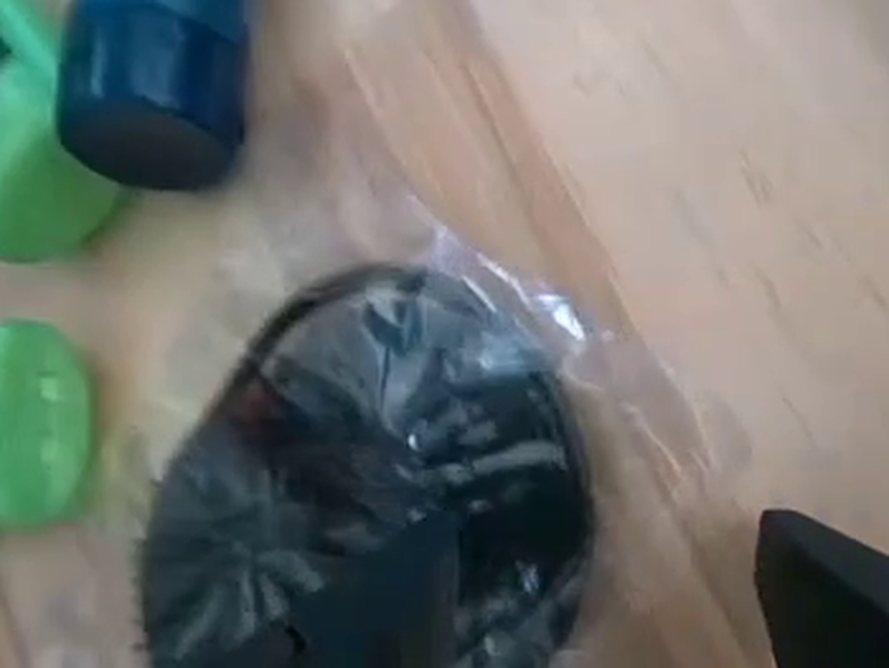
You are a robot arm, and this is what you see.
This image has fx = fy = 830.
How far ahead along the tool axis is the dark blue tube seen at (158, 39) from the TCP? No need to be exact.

0.05 m

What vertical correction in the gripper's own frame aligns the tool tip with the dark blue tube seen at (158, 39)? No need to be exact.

up: 0.06 m

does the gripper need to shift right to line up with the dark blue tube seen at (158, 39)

no

